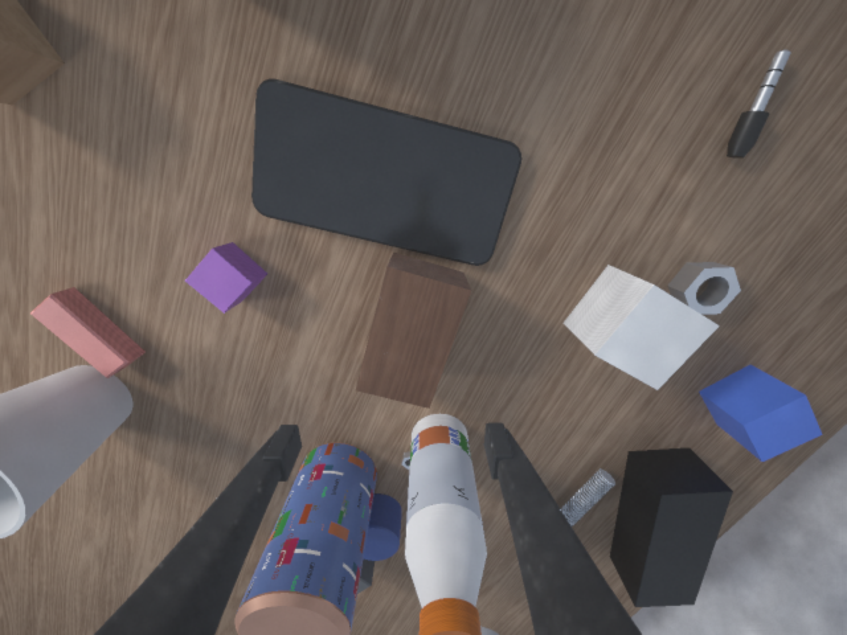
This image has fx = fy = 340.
- What side-to-side motion aligns the claw with the cube at (x=638, y=327)? Measure in mm.
- 137 mm to the right
- how far left-right is the block at (x=413, y=330) relative to the hand
Measure in mm.
- 5 mm to the right
- How far left or right should I steer the arm to line up with the phone? Measure in mm.
- 15 mm to the left
- Gripper needs to go left or right to reach the nut at (x=713, y=291)?
- right
- alignment move for the block at (x=226, y=277)? Measure in mm.
- 113 mm to the left, 21 mm up
- Along the approach direction, how far must the gripper still advance to reach the block at (x=226, y=277)? Measure in mm.
- 117 mm
